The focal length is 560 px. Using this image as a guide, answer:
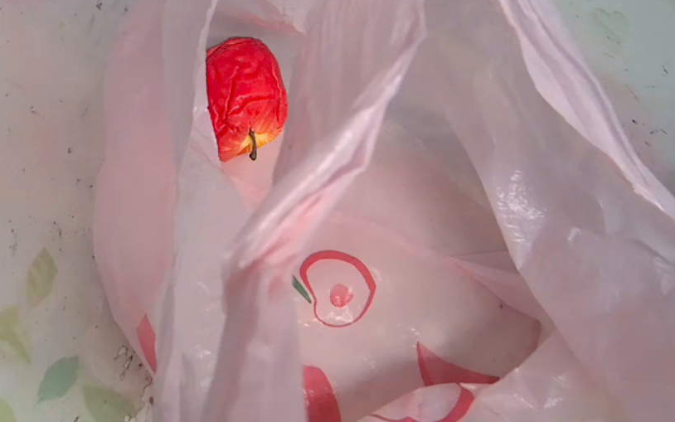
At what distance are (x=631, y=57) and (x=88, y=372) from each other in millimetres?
548

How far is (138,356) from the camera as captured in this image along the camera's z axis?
30.4cm

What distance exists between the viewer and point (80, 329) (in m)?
0.296

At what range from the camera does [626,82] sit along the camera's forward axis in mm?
587

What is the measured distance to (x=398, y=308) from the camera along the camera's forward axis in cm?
37.0

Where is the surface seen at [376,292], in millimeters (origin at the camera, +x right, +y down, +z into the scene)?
(17, 45, 366)

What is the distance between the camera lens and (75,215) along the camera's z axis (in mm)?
317

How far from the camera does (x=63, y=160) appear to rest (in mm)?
326

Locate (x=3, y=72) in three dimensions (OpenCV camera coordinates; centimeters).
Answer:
(-22.5, -8.6, 32.8)

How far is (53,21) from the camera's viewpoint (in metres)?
0.360

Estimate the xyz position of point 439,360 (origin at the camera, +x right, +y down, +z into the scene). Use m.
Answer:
(0.052, 0.079, 0.370)

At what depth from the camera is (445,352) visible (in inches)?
14.69

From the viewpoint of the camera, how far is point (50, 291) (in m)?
0.295
